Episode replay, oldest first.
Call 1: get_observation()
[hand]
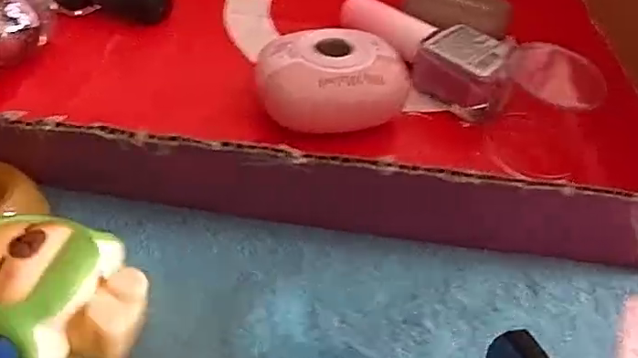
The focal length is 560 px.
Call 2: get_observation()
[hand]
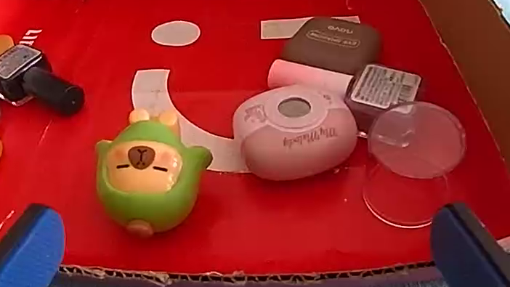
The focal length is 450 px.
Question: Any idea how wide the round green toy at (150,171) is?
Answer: Around 1.6 in.

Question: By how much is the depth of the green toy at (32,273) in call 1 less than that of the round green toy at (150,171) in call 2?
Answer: 1.5 in.

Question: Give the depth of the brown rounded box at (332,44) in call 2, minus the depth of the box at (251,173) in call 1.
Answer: 3.7 in.

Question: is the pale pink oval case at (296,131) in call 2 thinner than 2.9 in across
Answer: Yep.

